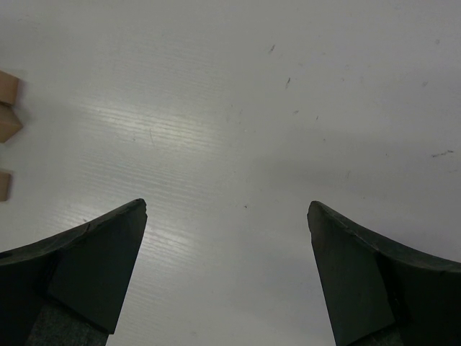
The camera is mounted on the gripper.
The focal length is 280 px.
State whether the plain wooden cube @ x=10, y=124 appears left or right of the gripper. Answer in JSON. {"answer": "left"}
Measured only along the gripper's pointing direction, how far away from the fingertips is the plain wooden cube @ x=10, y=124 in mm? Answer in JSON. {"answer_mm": 132}
